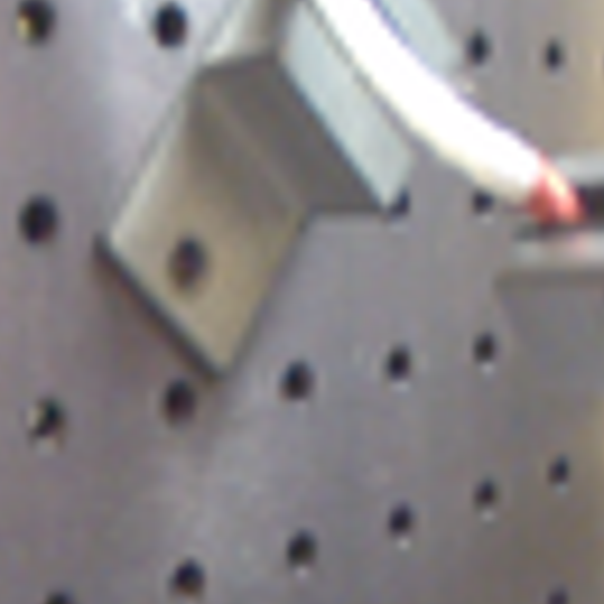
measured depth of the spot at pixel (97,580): 16.5 centimetres.
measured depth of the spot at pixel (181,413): 17.6 centimetres.
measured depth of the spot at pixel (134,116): 16.6 centimetres.
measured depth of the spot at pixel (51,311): 15.8 centimetres.
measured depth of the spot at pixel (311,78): 15.1 centimetres.
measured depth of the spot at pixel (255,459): 18.2 centimetres.
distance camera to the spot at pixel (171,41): 17.8 centimetres.
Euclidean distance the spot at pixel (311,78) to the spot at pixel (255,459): 5.8 centimetres.
